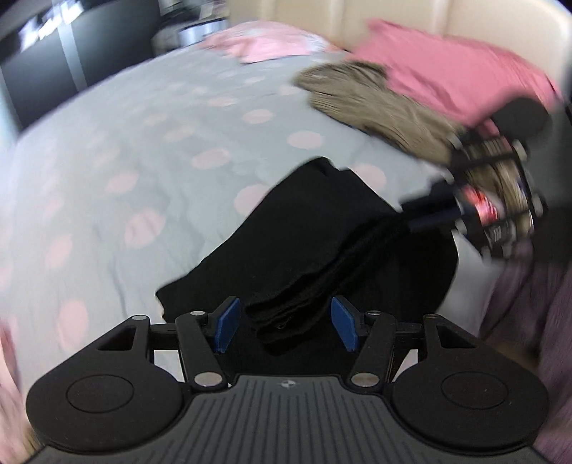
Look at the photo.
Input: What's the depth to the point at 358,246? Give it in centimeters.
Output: 21.1 cm.
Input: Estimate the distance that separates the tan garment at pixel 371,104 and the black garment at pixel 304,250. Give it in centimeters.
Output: 44.5 cm.
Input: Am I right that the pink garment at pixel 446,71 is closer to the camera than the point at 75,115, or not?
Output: Yes.
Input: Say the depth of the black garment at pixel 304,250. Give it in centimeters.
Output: 29.5 cm.
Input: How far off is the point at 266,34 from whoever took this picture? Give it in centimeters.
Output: 94.0 cm.
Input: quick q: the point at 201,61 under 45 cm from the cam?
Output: No.
